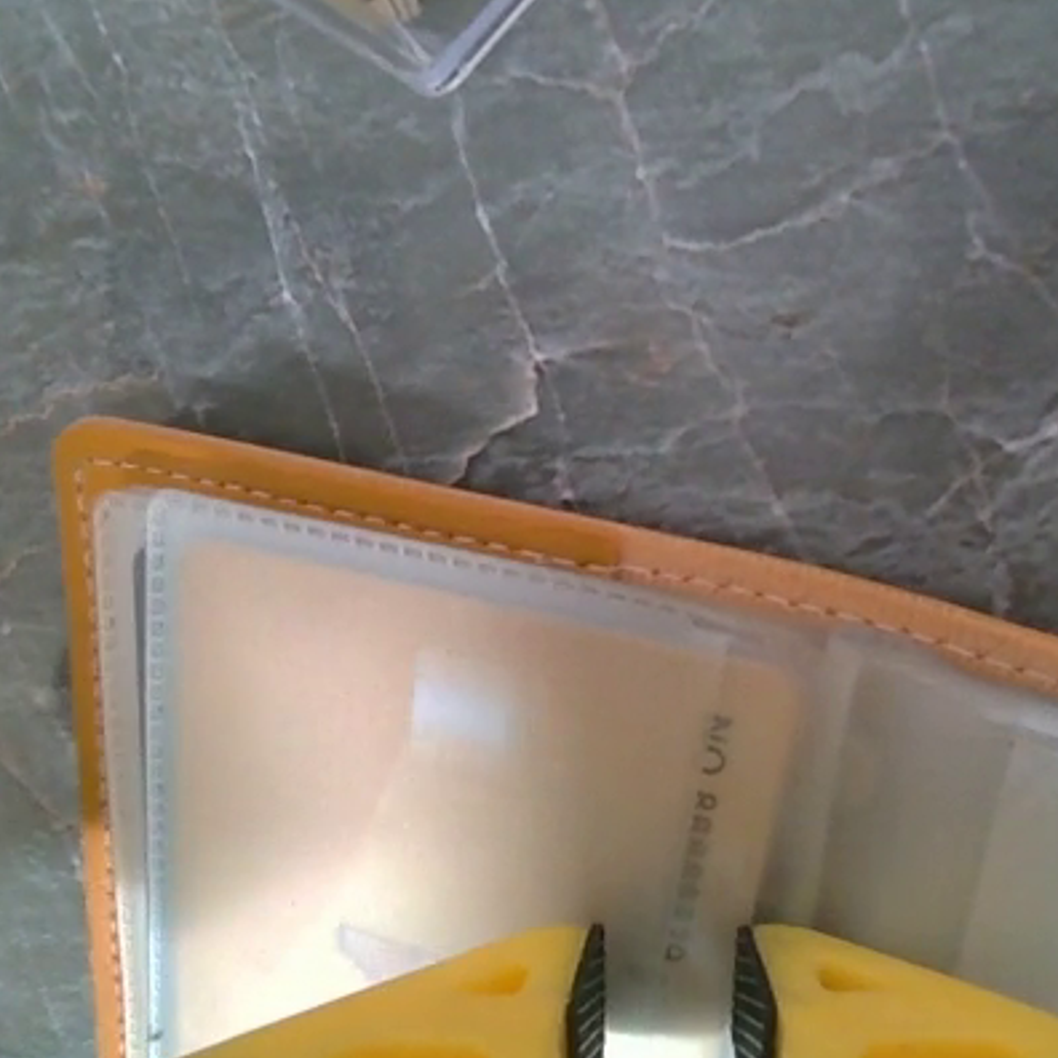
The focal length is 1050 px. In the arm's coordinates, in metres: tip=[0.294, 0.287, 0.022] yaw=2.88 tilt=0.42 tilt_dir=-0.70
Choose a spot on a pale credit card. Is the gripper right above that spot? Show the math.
Pale credit card: at (444, 773)
Going straight down, the gripper lands at: (674, 969)
Error right in the picture ≈ -0.021 m
Error up in the picture ≈ 0.016 m
Picture right, in the arm's axes = (cos(yaw), sin(yaw)) = (cos(2.88), sin(2.88)) = (-0.966, 0.259)
Picture up, in the arm's axes = (-sin(yaw), cos(yaw)) = (-0.259, -0.966)
Move = error right · picture right + error up · picture up = -0.021 · (-0.966, 0.259) + 0.016 · (-0.259, -0.966) = (0.016, -0.021) m
New position = tip + move = (0.294, 0.287) + (0.016, -0.021) = (0.310, 0.266) m
Length of the move = √(0.016² + (-0.021)²) = 0.026 m
Lined up (within 0.02 m)? 0.026 ≥ 0.02, so no
